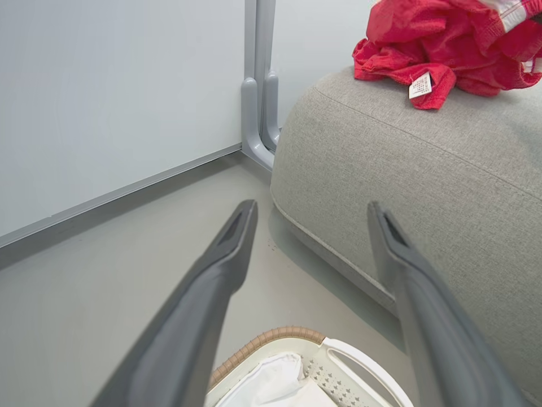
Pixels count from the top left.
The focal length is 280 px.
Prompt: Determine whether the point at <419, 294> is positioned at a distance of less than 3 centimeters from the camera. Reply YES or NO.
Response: NO

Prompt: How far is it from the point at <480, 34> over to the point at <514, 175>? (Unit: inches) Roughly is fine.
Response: 6 inches

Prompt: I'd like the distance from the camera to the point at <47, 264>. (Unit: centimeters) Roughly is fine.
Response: 52 centimeters

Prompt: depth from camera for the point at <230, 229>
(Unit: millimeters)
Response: 91 millimeters

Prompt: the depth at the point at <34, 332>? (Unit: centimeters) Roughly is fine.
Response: 44 centimeters

